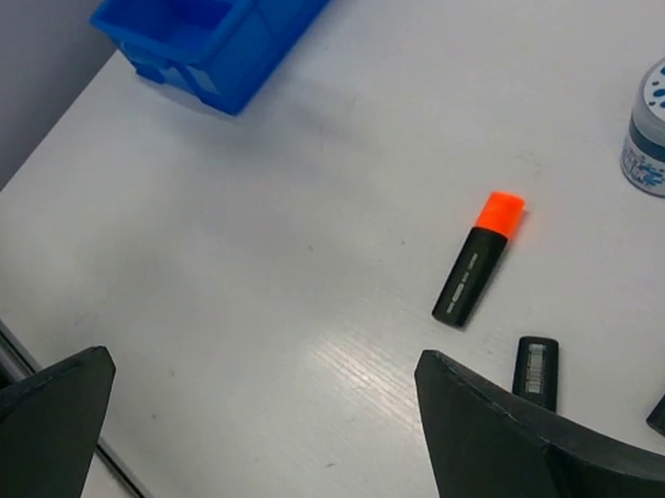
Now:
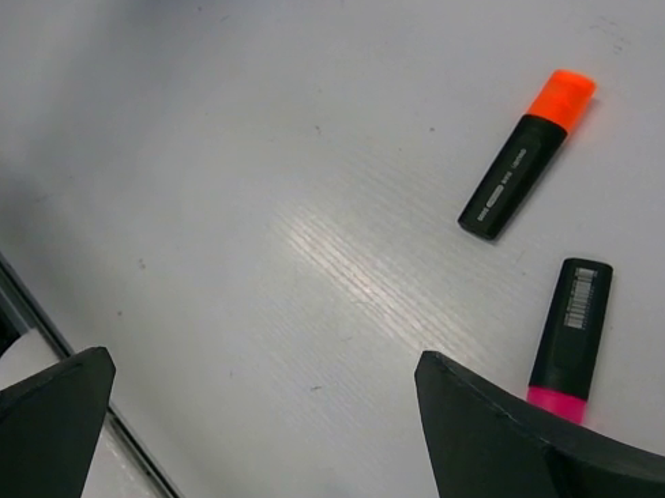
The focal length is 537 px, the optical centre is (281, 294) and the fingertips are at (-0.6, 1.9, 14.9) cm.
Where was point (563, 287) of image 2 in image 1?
[521, 361]
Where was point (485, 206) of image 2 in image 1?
[451, 300]
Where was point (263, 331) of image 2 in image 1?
[280, 420]
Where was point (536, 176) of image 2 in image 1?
[488, 274]
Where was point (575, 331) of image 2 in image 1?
[535, 395]
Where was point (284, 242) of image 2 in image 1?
[291, 344]
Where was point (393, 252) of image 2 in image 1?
[382, 344]
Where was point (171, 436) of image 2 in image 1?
out of view
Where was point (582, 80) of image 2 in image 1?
[513, 199]
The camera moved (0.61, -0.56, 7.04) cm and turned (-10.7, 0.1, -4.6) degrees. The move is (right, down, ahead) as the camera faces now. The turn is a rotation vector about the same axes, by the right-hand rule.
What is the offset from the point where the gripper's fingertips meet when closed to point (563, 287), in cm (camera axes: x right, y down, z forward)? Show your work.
In image 1: (521, 361)
Lens distortion: small
Corrected for the turn = (521, 361) rotated by (10.7, -0.1, 4.6) degrees = (516, 279)
Shift in x = 516 − 563 = -47 px
Pixels from centre = 516 − 281 = 235 px
Depth = (focal length × move right − pixels from centre × move ahead) ÷ shift = (537 × 0.61 − 235 × 7.04) ÷ (-47) = (327.57 − 1654.4) ÷ (-47) = -1326.83 ÷ (-47) = 28.2 cm
Right of the camera ≈ 15.0 cm
Down from the camera ≈ -0.3 cm
From the fingertips = (right, down, depth) − fingertips = (15.0, -0.3, 28.2) − (-0.6, 1.9, 14.9) = (15.6, -2.2, 13.3) cm
Would the fingertips close on that exact spot? no
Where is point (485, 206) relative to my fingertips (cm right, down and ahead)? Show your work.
In image 1: (451, 300)
Lens distortion: small
Corrected for the turn = (451, 300) rotated by (10.7, -0.1, 4.6) degrees = (455, 213)
Shift in x = 455 − 485 = -30 px
Pixels from centre = 455 − 281 = 174 px
Depth = (focal length × move right − pixels from centre × move ahead) ÷ shift = (537 × 0.61 − 174 × 7.04) ÷ (-30) = (327.57 − 1224.96) ÷ (-30) = -897.39 ÷ (-30) = 29.9 cm
Right of the camera = (x − centre x) × depth ÷ focal length = (485 − 281) × 29.9 ÷ 537 = 11.4 cm
Down from the camera = (y − centre y) × depth ÷ focal length = (206 − 294) × 29.9 ÷ 537 = -4.9 cm
From the fingertips = (right, down, depth) − fingertips = (11.4, -4.9, 29.9) − (-0.6, 1.9, 14.9) = (12.0, -6.8, 15.0) cm
Would the fingertips close on that exact spot? no
